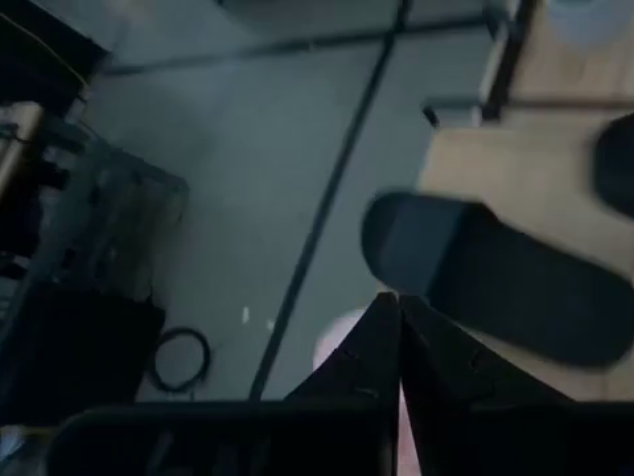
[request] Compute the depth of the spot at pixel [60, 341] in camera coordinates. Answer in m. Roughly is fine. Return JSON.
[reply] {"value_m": 1.91}
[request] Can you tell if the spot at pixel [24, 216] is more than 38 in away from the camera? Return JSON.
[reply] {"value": true}
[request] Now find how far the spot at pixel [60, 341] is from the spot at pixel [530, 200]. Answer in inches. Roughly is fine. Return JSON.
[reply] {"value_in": 81}
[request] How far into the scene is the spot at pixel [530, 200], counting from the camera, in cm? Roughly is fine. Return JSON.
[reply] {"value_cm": 34}
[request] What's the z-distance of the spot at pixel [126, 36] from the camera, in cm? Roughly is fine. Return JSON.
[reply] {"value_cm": 407}
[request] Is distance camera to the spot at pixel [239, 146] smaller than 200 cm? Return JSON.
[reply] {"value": false}
